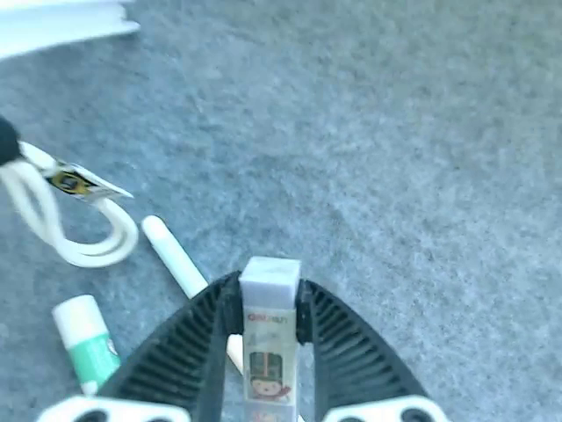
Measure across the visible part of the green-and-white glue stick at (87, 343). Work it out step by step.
Real size ≈ 2.1 cm
Opposite edges: (67, 352), (108, 335)
Size in the image = √((108 − 67)² + (352 − 335)²) = 44 px
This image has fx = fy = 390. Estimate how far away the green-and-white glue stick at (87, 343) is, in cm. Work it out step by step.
Distance from the camera = focal length × real size ÷ size in the image = 390 × 2.1 ÷ 44 = 18.6 cm
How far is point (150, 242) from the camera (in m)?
0.21
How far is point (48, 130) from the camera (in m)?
0.23
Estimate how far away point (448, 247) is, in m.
0.21
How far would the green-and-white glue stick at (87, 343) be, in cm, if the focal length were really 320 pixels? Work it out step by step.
Distance from the camera = focal length × real size ÷ size in the image = 320 × 2.1 ÷ 44 = 15.3 cm
